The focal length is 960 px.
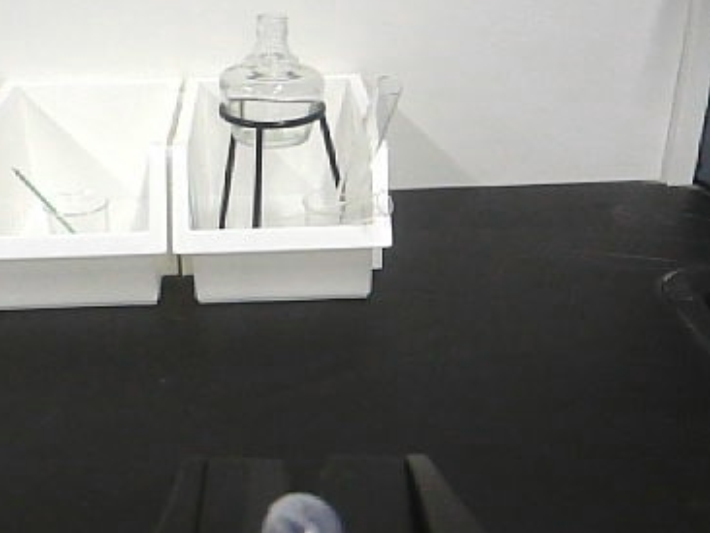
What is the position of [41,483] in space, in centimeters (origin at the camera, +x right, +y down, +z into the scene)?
(-17.2, 12.0, 52.2)

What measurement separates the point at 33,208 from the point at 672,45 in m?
0.57

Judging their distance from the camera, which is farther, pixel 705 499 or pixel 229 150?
pixel 229 150

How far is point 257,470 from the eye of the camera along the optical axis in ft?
0.37

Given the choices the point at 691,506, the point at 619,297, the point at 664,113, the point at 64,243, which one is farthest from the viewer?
the point at 664,113

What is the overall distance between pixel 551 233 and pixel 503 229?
0.04 metres

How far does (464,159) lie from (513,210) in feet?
0.23

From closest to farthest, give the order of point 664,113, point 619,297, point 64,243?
point 64,243, point 619,297, point 664,113

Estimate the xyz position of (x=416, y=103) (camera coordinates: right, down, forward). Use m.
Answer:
(0.055, -0.146, 0.865)

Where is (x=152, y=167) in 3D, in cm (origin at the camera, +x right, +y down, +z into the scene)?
(-14.4, -7.0, 67.9)

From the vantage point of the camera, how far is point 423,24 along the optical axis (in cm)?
83.3

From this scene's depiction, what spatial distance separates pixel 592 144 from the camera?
90.0 cm

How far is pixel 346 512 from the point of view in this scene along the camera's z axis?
0.10 metres

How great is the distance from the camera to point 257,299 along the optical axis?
2.318 ft

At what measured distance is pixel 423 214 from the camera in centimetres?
85.4

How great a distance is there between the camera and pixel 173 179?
2.212 ft

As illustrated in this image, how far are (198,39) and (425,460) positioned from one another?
0.75 metres

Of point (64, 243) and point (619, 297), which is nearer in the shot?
point (64, 243)

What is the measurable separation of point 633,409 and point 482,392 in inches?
3.56

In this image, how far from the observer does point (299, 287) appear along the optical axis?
27.62 inches

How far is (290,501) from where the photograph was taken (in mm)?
101

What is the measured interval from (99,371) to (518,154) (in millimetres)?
454

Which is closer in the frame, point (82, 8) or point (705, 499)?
point (705, 499)
